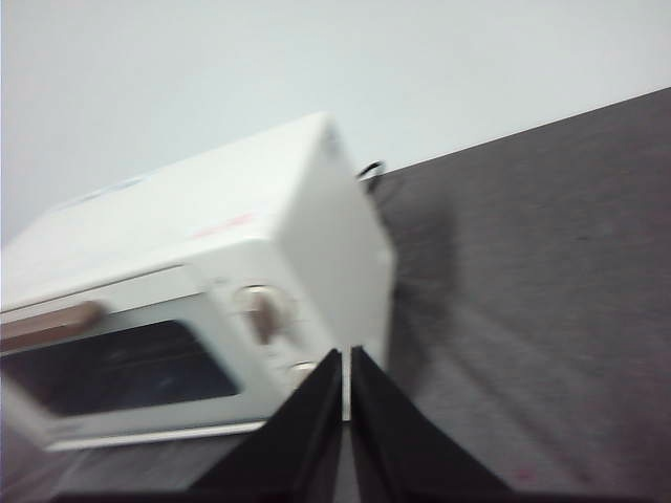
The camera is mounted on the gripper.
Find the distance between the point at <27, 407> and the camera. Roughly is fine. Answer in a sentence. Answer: Judging by eye, the point at <27, 407> is 45 centimeters from the camera.
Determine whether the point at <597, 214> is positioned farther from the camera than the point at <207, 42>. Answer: No.
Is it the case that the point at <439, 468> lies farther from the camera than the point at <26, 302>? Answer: No.
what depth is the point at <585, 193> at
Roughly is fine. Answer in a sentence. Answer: The estimated depth of the point at <585, 193> from the camera is 52 centimeters.
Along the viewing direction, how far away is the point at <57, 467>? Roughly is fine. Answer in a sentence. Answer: The camera is separated from the point at <57, 467> by 49 centimeters.
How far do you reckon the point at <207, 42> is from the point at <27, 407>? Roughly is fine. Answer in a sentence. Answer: The estimated distance from the point at <27, 407> to the point at <207, 42> is 51 centimeters.
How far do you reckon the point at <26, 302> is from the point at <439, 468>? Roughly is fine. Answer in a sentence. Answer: The actual distance between the point at <26, 302> and the point at <439, 468> is close to 36 centimeters.
